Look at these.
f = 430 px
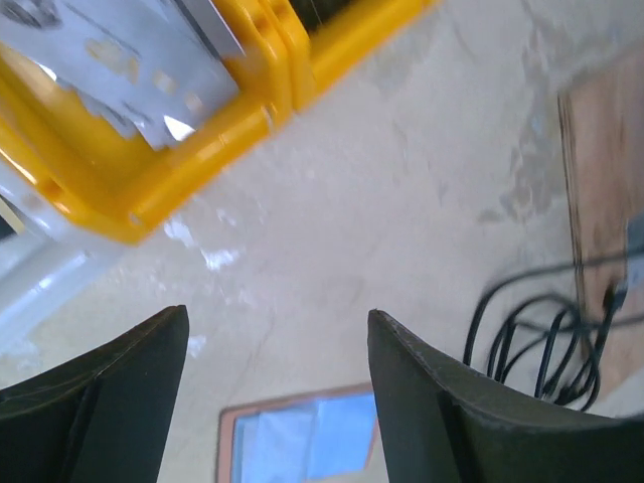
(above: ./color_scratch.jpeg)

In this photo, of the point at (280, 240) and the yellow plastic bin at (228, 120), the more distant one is the point at (280, 240).
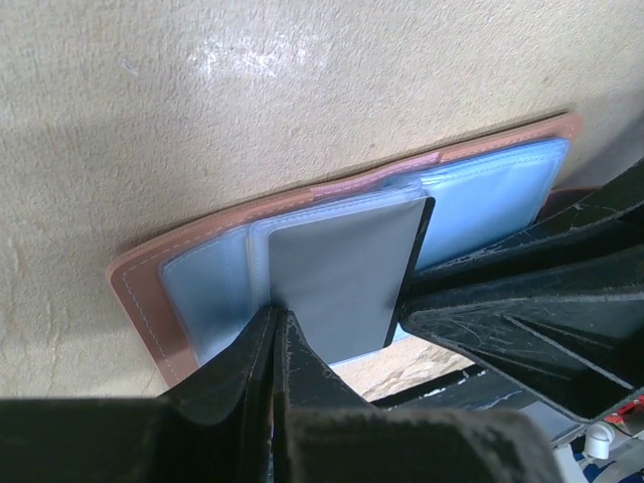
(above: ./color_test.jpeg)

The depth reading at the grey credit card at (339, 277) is 147 millimetres.
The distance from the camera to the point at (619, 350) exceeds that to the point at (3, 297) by 54 millimetres.
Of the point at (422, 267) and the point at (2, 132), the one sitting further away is the point at (422, 267).
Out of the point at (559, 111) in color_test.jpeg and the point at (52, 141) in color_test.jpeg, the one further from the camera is the point at (559, 111) in color_test.jpeg.
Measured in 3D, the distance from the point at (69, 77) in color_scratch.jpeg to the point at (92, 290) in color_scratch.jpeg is 128 millimetres.
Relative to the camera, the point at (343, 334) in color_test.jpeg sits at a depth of 172 millimetres.
